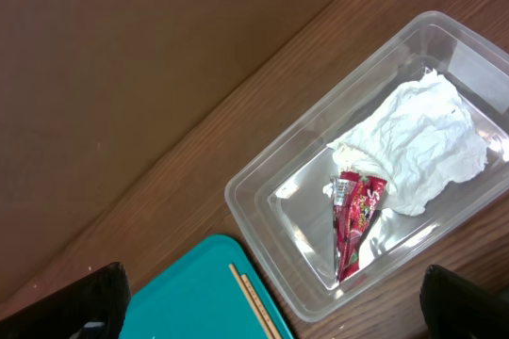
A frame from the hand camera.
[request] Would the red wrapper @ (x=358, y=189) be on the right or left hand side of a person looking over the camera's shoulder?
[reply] right
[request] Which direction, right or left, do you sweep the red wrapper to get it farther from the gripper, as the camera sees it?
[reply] right
